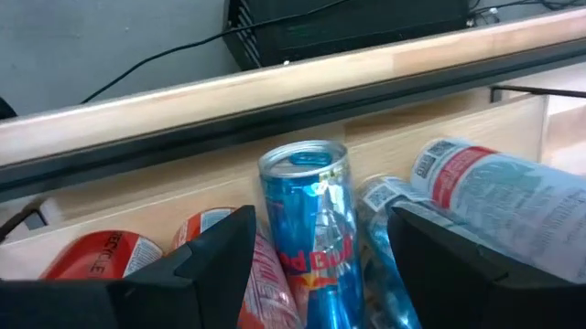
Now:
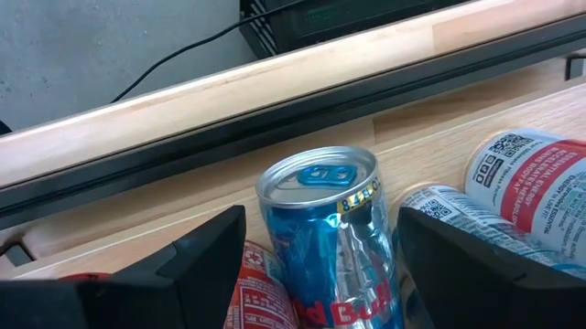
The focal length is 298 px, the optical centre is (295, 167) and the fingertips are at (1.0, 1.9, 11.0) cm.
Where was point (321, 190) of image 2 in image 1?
[307, 167]
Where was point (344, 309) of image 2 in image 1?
[319, 257]
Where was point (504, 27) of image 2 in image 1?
[446, 61]
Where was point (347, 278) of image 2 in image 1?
[323, 231]
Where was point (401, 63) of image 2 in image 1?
[369, 81]
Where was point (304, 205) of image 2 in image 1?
[295, 175]
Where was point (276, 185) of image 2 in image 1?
[273, 164]
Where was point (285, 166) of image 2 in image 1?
[279, 152]
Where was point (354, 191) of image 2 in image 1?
[331, 168]
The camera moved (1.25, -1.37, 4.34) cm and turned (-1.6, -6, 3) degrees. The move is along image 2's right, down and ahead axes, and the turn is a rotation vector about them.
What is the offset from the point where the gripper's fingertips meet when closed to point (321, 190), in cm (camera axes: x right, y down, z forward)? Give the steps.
Match in image 1: (307, 167)
Lens distortion: small
Without the rotation = (307, 167) rotated by (1.6, 6, -3) degrees = (338, 157)
Shift in y = 157 − 190 = -33 px
Pixels from centre = 157 − 167 = -10 px
Depth = (focal length × move down − pixels from centre × move ahead) ÷ shift = (298 × (-1.37) − (-10) × 4.34) ÷ (-33) = (-408.26 − (-43.4)) ÷ (-33) = -364.86 ÷ (-33) = 11.1 cm
Right of the camera = (x − centre x) × depth ÷ focal length = (321 − 295) × 11.1 ÷ 298 = 1.0 cm
Down from the camera = (y − centre y) × depth ÷ focal length = (190 − 167) × 11.1 ÷ 298 = 0.9 cm
From the fingertips = (right, down, depth) − fingertips = (1.0, 0.9, 11.1) − (1.0, 1.9, 11.0) = (0.0, -1.0, 0.1) cm
Between the fingers? yes
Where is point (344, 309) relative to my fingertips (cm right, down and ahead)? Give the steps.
Match in image 1: (319, 257)
Lens distortion: small
Without the rotation = (319, 257) rotated by (1.6, 6, -3) degrees = (355, 247)
Shift in y = 247 − 309 = -62 px
Pixels from centre = 247 − 167 = 80 px
Depth = (focal length × move down − pixels from centre × move ahead) ÷ shift = (298 × (-1.37) − 80 × 4.34) ÷ (-62) = (-408.26 − 347.2) ÷ (-62) = -755.46 ÷ (-62) = 12.2 cm
Right of the camera = (x − centre x) × depth ÷ focal length = (344 − 295) × 12.2 ÷ 298 = 2.0 cm
Down from the camera = (y − centre y) × depth ÷ focal length = (309 − 167) × 12.2 ÷ 298 = 5.8 cm
From the fingertips = (right, down, depth) − fingertips = (2.0, 5.8, 12.2) − (1.0, 1.9, 11.0) = (1.0, 3.9, 1.2) cm
Between the fingers? no
